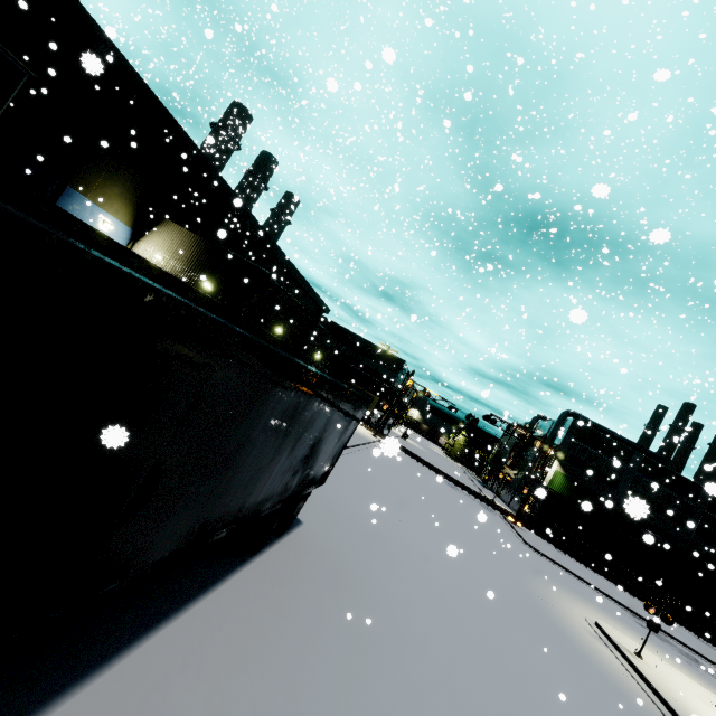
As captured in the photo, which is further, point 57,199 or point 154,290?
point 57,199

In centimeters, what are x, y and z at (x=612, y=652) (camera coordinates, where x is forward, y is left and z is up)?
(1486, -1056, -1224)

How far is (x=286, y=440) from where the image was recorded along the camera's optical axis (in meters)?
5.58

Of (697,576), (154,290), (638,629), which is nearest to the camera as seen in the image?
(154,290)

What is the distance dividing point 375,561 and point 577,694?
248 inches

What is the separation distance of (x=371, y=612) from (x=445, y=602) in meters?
3.79

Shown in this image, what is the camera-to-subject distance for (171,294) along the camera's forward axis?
2262mm

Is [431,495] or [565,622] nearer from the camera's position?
[565,622]

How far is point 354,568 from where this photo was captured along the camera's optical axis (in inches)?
363

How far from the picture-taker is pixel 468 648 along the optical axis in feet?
28.5

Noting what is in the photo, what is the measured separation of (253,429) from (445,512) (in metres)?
22.3

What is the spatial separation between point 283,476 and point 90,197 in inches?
720

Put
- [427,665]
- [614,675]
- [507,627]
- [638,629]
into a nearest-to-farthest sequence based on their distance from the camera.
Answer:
[427,665] < [507,627] < [614,675] < [638,629]

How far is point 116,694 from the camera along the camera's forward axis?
3.74m

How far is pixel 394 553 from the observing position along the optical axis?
11766 millimetres

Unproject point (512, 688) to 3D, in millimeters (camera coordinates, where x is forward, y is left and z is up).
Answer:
(8094, -3503, -7474)

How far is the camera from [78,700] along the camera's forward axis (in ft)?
11.5

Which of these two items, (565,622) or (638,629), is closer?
(565,622)

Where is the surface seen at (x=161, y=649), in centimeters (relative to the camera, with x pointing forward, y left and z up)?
(444, 243, -361)

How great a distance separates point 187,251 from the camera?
747 inches

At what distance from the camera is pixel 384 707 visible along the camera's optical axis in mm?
5531

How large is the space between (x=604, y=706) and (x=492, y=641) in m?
3.63

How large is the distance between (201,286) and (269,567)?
49.1 feet
